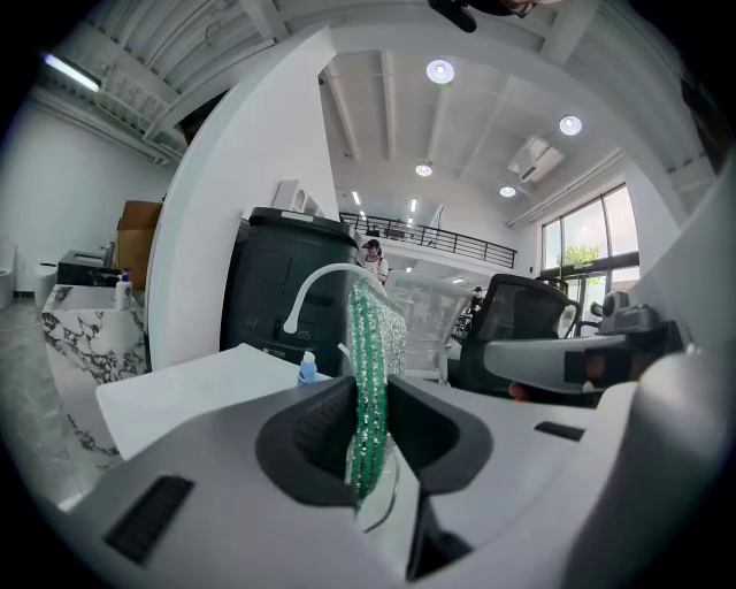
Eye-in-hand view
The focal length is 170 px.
How far is the surface at 293,407 from me, looking through this camera? I need it in feet. Answer: ~0.2 feet.
Ranking the surface at 454,274 and the scrubber @ 370,357 by distance from the camera, which comes out farther? Answer: The surface at 454,274.
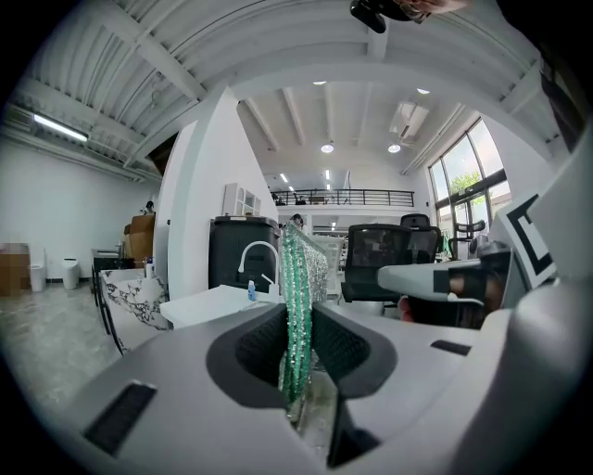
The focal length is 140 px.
How far is the green scrubber @ 299,287 from me, looking through this camera? I need it in feet. Answer: ~0.3 feet.
Ranking the surface at 367,171 and the surface at 253,125 by distance from the camera, which comes out farther? Answer: The surface at 367,171.
